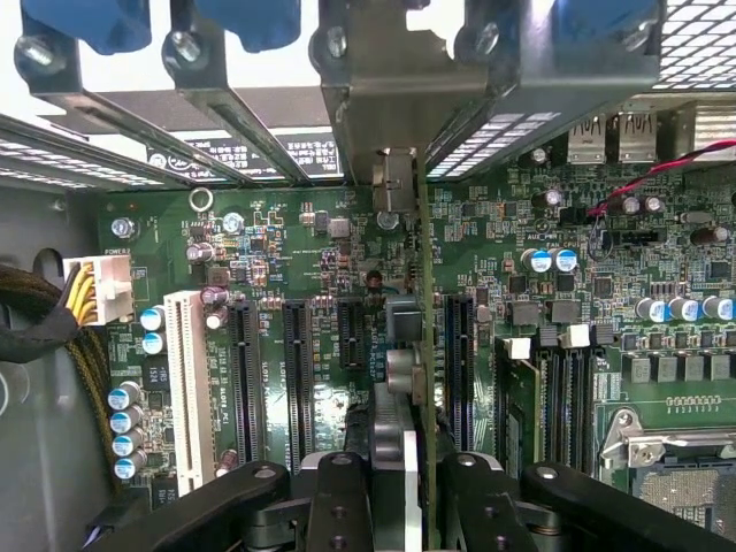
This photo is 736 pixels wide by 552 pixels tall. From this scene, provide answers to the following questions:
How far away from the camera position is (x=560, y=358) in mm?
171

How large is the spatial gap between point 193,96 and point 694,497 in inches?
8.89

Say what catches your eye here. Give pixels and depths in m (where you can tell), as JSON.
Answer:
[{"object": "gpu", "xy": [422, 345]}, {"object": "motherboard", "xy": [286, 253], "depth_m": 0.172}]

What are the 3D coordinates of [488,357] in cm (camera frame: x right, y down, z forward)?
(4.7, 3.0, 17.7)

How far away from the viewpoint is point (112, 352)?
17.3 centimetres

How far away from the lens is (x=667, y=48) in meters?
0.102

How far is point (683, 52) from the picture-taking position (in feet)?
0.343

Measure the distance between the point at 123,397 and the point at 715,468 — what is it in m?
0.233

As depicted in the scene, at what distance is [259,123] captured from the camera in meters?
0.084

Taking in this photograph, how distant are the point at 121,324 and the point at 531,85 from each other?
0.546 ft

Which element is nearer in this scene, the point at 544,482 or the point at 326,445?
the point at 544,482

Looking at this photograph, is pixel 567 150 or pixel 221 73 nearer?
pixel 221 73

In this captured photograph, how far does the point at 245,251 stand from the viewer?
17.1 centimetres

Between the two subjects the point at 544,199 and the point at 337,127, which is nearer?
the point at 337,127

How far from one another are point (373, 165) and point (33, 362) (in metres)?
0.124

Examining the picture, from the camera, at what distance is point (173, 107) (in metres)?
0.075

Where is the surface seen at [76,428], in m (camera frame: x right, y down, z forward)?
(-0.106, 0.054, 0.163)

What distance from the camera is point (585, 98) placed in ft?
0.223
